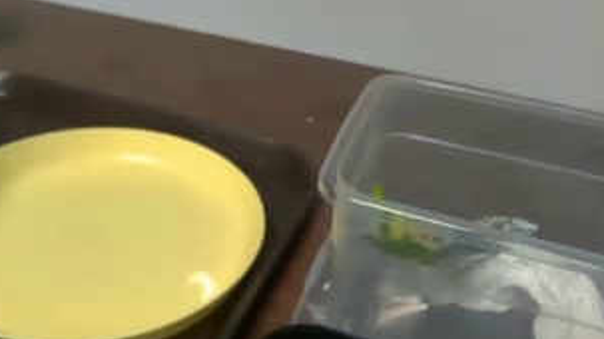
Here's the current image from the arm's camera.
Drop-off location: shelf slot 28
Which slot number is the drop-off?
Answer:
Slot 28
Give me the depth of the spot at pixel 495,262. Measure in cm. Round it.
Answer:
about 27 cm
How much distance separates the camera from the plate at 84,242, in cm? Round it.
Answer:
about 36 cm
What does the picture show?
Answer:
A slightly blurry view of a brown surface with a yellow plate on a dark tray beside a clear plastic container.
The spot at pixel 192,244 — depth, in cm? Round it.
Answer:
about 37 cm
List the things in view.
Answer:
A round yellow plate, a dark tray, a clear plastic container with some whitish and green-yellow items seen in or through it, a brown surface and a pale wall.
